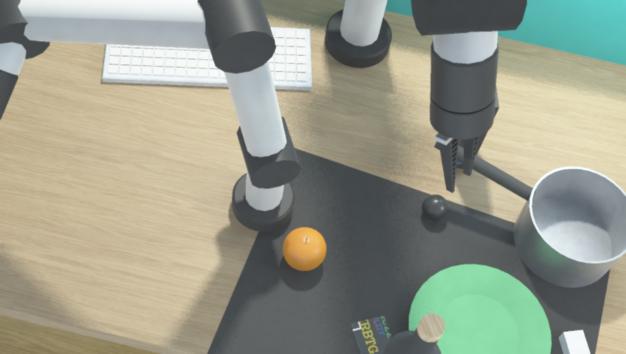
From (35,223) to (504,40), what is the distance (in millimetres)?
900

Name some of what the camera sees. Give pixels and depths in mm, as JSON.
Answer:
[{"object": "pot", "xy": [567, 221], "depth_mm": 1509}]

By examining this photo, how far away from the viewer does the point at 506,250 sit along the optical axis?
1474 mm

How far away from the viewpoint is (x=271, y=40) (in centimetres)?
104.3

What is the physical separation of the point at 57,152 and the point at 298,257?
43.9 cm

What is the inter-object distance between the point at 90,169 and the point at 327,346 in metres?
0.478

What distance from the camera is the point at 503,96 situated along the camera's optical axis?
5.368 feet

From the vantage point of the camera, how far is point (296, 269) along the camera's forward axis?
1.419 metres

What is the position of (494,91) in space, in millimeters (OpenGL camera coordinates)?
(206, 98, -1040)

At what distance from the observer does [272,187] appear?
4.404ft

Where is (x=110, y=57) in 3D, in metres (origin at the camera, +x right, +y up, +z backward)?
(-0.349, 0.206, -1.571)

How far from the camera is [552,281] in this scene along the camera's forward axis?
4.741 ft

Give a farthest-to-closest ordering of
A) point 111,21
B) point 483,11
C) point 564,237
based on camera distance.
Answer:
1. point 564,237
2. point 111,21
3. point 483,11

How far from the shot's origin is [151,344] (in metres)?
1.335

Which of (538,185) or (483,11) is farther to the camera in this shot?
(538,185)

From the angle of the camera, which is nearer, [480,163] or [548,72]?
[480,163]

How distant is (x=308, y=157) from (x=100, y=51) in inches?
16.35

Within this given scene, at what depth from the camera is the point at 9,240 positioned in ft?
4.578
